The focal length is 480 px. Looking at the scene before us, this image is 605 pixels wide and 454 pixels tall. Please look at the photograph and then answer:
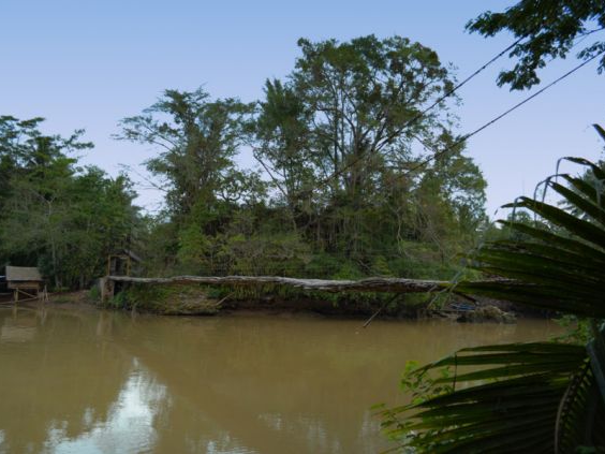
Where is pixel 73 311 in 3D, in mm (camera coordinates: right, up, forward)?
(-6947, -2569, 14618)

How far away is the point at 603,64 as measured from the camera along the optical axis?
175 inches

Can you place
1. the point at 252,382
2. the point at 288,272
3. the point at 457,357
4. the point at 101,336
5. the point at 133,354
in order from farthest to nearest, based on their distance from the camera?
the point at 288,272
the point at 101,336
the point at 133,354
the point at 252,382
the point at 457,357

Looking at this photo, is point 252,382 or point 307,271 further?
point 307,271

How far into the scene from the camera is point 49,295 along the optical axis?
1701 cm

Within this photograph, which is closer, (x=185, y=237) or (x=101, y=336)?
(x=101, y=336)

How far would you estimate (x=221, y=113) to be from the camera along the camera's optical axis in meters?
16.6

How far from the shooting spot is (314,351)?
30.3 feet

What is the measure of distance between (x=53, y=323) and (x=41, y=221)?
20.5ft

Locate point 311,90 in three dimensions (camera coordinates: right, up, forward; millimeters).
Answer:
(294, 4393, 15572)

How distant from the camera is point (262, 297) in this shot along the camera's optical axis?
48.6 feet

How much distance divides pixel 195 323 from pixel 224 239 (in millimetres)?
3162

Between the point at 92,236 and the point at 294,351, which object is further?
the point at 92,236

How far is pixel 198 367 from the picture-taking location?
7456 millimetres

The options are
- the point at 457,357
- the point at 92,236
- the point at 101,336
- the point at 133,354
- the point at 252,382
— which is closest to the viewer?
the point at 457,357

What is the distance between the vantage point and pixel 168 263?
16.1 meters

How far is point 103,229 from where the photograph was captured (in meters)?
17.8

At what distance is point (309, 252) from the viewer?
1440 centimetres

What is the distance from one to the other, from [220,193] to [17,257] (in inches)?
357

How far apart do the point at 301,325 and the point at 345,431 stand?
28.9ft

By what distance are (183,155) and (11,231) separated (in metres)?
6.74

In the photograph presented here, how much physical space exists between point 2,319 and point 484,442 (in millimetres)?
14002

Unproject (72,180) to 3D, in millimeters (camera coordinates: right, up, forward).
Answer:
(-8758, 1758, 18342)
